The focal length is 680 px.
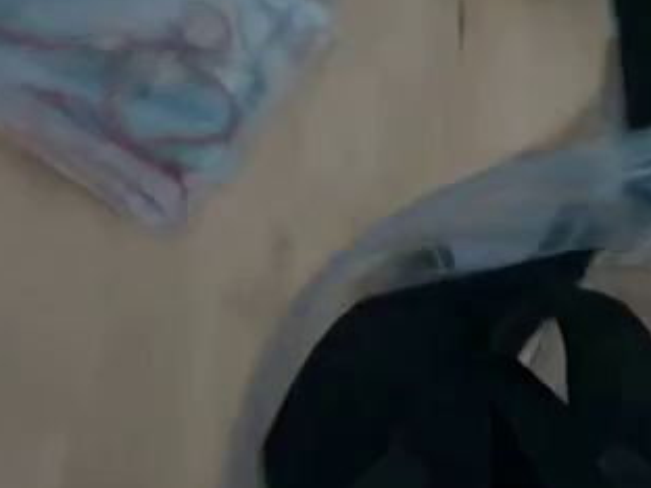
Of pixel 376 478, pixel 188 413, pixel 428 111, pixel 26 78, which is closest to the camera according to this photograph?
pixel 376 478

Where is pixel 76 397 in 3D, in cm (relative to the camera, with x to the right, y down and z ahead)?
(-10.5, 6.6, 30.4)

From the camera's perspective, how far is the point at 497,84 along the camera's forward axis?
1.245 feet

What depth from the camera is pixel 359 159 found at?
355 mm

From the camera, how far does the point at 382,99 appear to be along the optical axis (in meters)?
0.370

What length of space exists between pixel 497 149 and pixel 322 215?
10.5 centimetres

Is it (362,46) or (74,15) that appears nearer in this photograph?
(74,15)

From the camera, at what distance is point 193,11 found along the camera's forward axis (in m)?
0.364

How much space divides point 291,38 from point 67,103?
4.55 inches

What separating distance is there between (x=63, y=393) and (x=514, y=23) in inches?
12.25

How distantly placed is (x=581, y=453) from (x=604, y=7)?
0.409 meters

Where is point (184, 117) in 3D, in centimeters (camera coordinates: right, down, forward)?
(-6.7, -6.2, 34.7)

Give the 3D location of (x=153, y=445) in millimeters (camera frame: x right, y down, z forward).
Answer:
(-72, 86, 299)

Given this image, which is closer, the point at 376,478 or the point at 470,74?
the point at 376,478

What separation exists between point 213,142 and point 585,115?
20.8 cm

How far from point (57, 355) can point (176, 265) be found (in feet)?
0.206

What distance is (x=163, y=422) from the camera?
0.303 m

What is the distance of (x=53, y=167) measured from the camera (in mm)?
339

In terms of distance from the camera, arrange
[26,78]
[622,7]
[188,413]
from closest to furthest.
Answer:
1. [622,7]
2. [188,413]
3. [26,78]

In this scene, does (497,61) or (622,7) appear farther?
(497,61)

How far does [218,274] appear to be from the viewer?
1.077 ft

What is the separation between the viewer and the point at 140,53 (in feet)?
1.160

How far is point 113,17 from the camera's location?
1.169 feet
